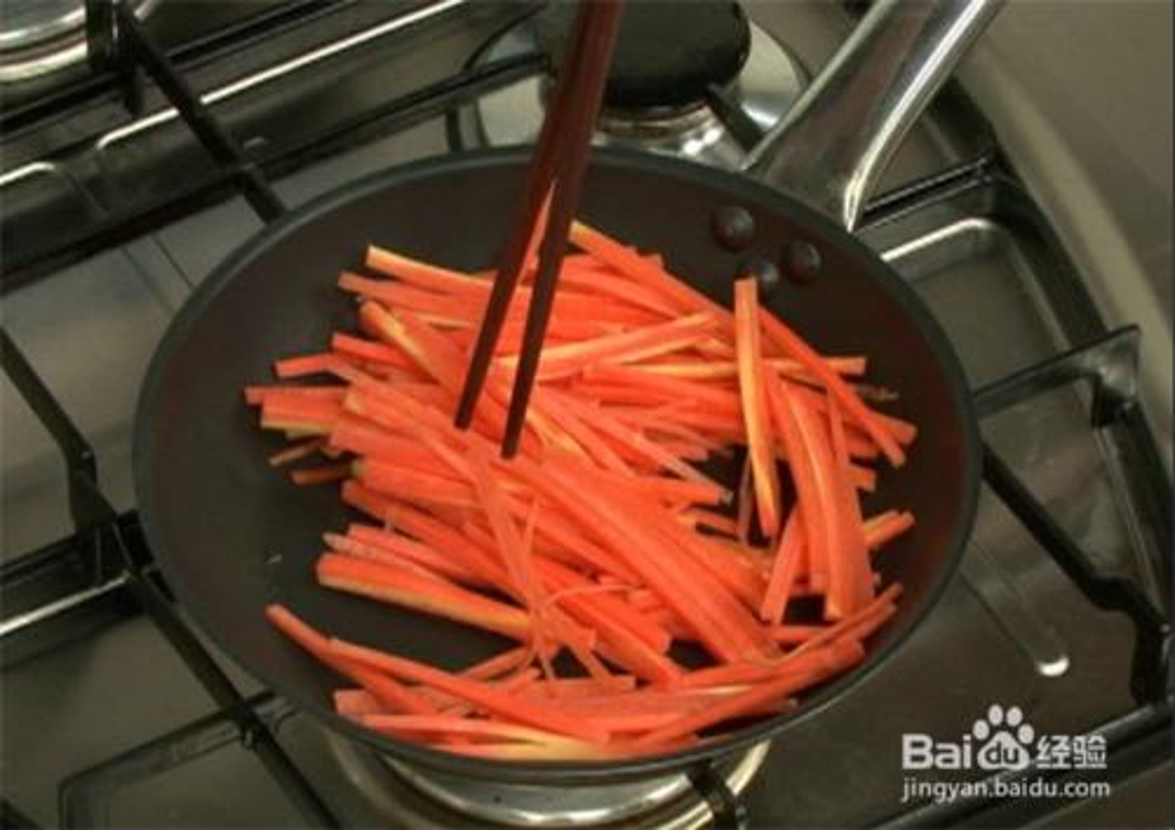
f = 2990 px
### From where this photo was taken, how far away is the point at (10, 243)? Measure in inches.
40.3 in

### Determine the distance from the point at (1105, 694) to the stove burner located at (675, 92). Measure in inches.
10.7 in

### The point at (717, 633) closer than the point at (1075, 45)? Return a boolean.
true

